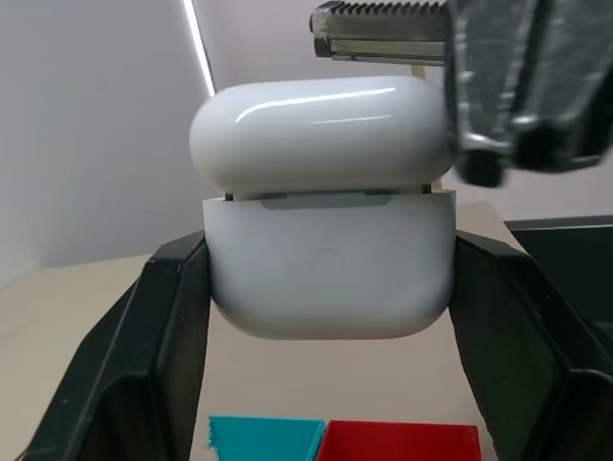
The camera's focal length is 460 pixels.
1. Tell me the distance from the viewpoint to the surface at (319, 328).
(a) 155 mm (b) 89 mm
b
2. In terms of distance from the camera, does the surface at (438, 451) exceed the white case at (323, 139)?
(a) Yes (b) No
a
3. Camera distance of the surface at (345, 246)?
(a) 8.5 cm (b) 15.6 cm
a
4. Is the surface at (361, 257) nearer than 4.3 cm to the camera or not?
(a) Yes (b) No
b
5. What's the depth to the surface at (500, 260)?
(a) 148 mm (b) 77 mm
b
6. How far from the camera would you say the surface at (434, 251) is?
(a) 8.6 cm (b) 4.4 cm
a
